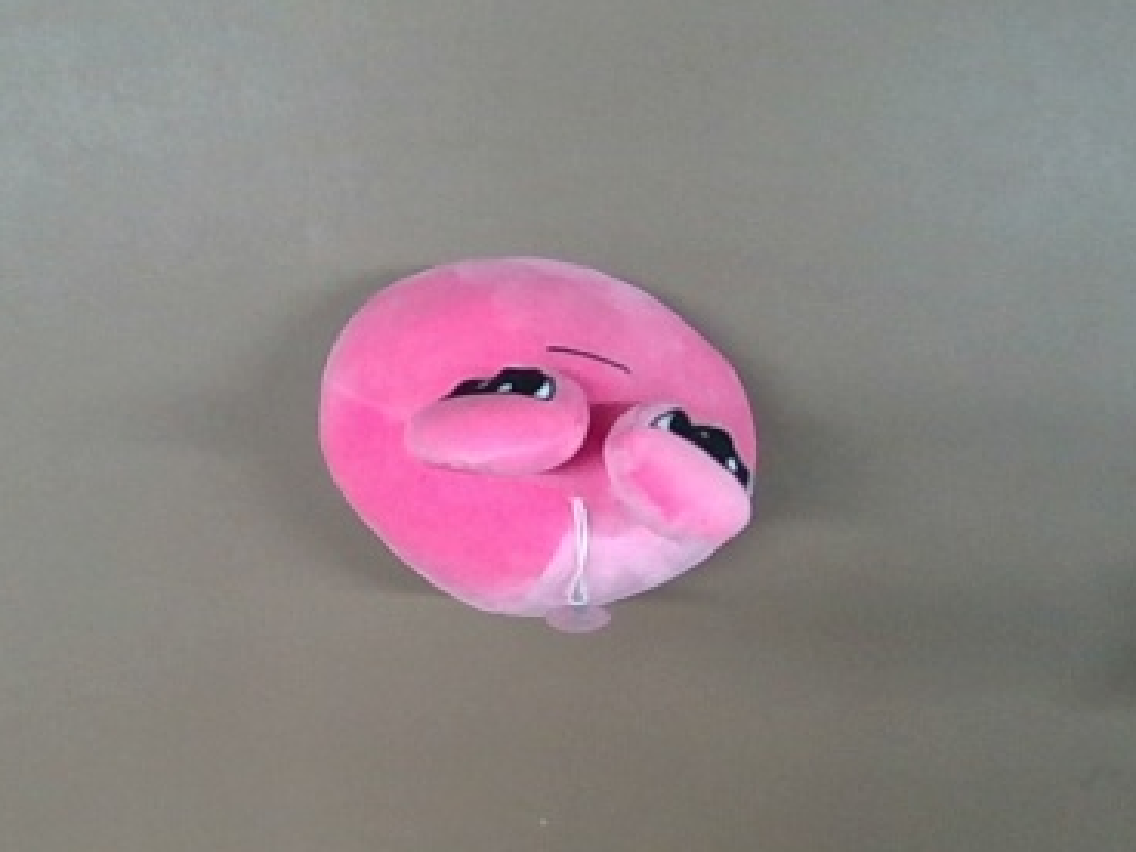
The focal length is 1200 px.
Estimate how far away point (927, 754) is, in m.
0.63
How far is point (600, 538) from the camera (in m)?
0.47
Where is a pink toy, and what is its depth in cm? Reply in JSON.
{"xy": [532, 433], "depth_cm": 40.6}
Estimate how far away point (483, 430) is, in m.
0.41
